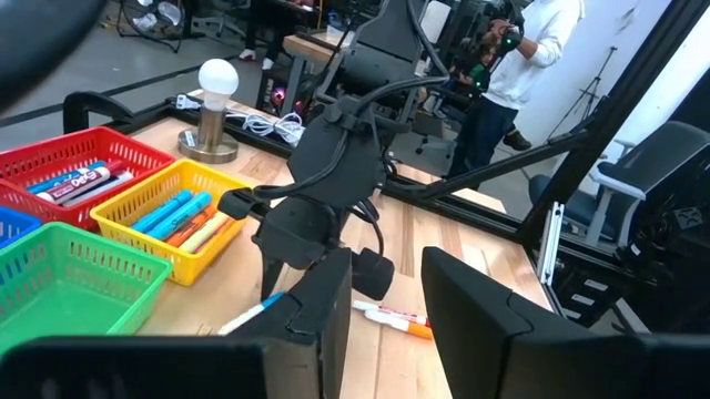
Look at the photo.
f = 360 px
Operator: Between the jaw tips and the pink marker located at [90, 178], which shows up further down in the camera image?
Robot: The jaw tips are further down in the camera image.
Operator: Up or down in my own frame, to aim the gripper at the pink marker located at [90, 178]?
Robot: For pointing at the pink marker located at [90, 178], the required vertical shift in the tool frame is down.
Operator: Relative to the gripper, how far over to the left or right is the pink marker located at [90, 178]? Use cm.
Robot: Probably 31.1 cm left.
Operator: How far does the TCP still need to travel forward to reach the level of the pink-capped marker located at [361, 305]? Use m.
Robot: 0.256 m along the approach axis.
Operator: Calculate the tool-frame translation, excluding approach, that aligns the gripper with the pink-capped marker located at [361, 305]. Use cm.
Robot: The gripper should go 0.7 cm left and 19.9 cm down.
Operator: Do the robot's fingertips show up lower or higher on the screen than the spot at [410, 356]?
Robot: In the photo, the robot's fingertips appear higher than the spot at [410, 356].
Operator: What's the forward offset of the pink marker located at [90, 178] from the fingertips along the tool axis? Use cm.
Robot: About 28.7 cm along the axis.
